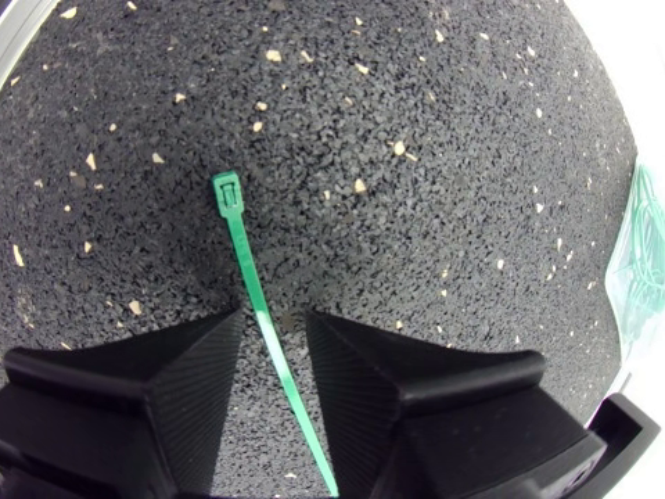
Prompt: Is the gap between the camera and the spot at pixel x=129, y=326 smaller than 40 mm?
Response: no

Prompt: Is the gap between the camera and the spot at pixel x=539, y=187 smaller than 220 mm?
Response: yes

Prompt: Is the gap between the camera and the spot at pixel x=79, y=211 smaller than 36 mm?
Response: no

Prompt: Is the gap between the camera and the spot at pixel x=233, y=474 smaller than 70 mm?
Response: no

